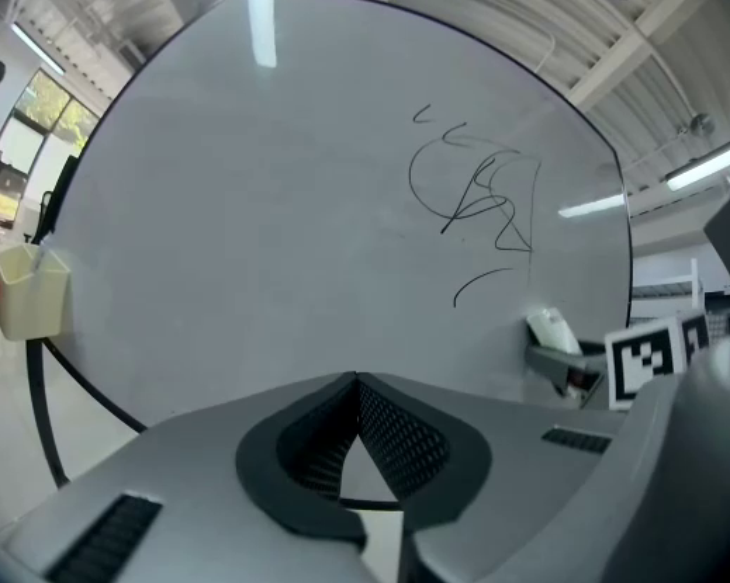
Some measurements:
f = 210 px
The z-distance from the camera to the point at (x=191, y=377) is 7 inches.
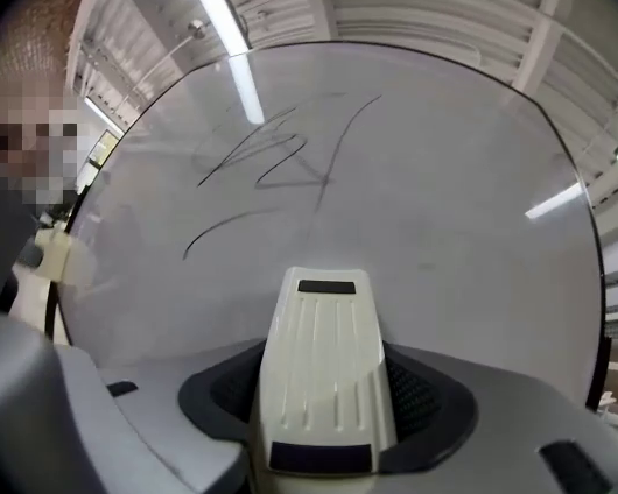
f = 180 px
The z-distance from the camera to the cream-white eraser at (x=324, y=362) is 3 inches.
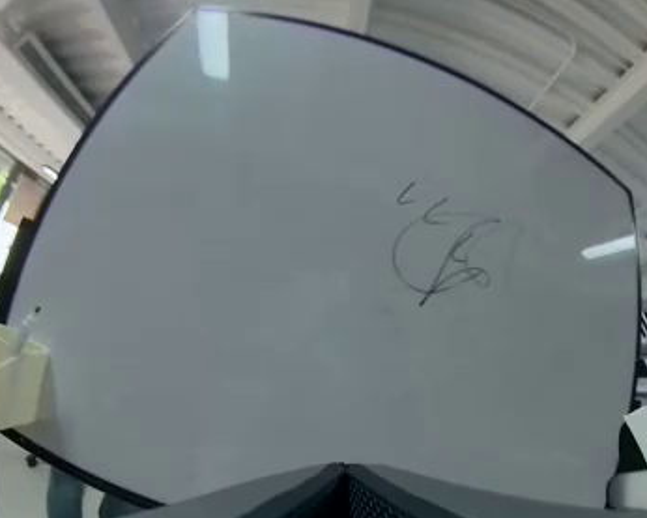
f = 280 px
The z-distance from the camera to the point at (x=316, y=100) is 19 inches.
